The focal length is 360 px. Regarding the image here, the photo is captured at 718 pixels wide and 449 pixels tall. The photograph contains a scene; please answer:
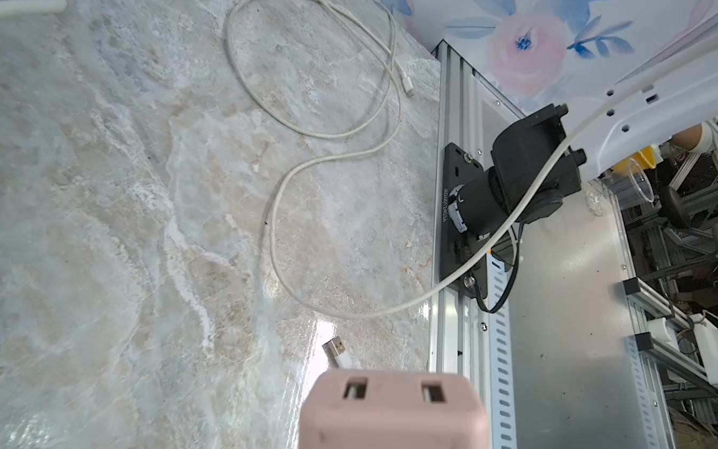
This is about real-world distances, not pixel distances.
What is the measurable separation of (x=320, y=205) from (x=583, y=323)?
466 millimetres

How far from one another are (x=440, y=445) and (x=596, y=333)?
24.34 inches

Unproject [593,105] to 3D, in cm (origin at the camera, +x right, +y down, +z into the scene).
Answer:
(21.1, -9.9, 31.7)

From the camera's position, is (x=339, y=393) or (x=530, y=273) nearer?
(x=339, y=393)

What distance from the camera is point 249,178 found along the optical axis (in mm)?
310

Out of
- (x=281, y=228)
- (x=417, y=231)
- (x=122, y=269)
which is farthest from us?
(x=417, y=231)

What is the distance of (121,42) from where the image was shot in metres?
0.299

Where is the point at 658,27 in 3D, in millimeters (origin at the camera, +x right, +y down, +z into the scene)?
(477, -290, 562)

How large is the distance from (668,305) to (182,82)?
0.897 metres

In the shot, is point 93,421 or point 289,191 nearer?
point 93,421

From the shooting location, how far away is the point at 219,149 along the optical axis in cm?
30.7

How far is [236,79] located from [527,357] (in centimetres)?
42.8

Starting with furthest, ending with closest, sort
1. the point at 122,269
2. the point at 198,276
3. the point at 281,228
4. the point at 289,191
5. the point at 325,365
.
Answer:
the point at 289,191, the point at 281,228, the point at 325,365, the point at 198,276, the point at 122,269

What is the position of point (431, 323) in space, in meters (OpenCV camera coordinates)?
(0.076, 0.097, 0.356)

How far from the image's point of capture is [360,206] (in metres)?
0.366

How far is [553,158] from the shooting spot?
319mm

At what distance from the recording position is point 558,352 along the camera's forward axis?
46.1 centimetres

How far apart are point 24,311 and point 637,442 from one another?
0.728 m

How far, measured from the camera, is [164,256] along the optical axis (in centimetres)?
25.1

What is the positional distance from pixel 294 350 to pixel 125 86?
8.55 inches

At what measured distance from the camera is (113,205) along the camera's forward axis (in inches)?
9.77

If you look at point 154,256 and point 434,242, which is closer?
point 154,256

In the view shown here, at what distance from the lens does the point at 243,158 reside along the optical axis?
315 mm
